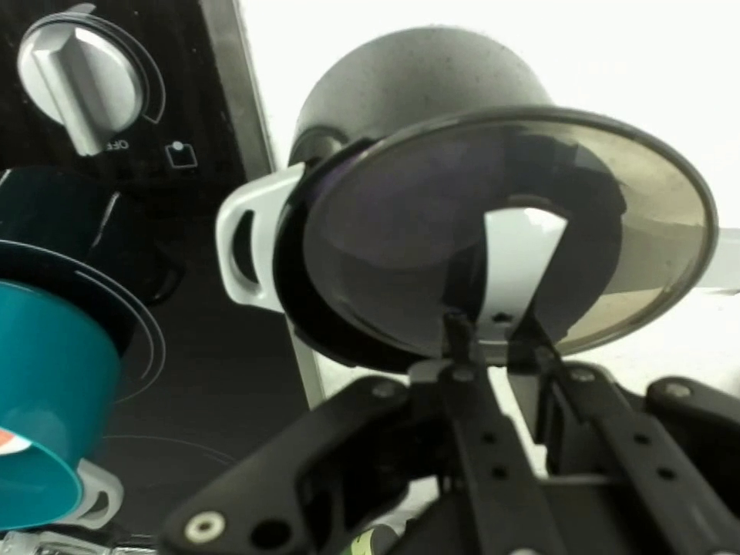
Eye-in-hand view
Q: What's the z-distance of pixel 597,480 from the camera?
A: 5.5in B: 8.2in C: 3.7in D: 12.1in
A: C
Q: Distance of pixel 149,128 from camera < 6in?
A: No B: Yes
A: A
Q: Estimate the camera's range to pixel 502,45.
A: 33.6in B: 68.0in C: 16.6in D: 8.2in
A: D
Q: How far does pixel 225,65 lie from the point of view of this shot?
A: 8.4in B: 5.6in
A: A
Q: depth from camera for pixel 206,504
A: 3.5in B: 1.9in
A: A
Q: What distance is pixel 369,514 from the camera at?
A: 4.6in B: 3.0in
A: A
